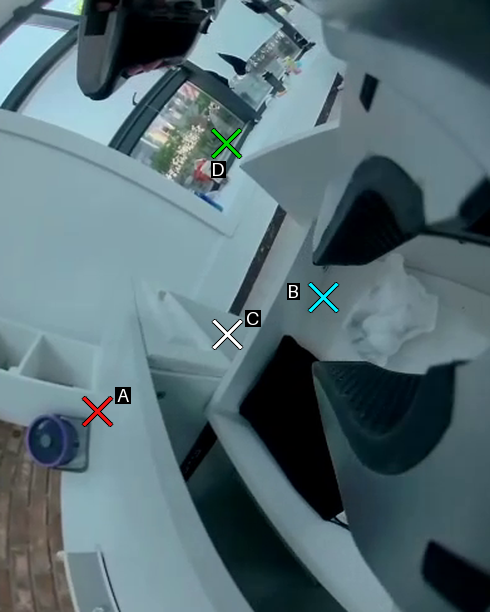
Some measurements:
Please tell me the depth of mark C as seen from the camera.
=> Maybe 99.1 cm.
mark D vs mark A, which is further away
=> That's mark D.
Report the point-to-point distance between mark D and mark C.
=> My estimate is 130.2 cm.
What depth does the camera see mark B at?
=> Its depth is about 25.9 cm.
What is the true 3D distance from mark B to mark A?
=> Somewhere around 53.0 cm.
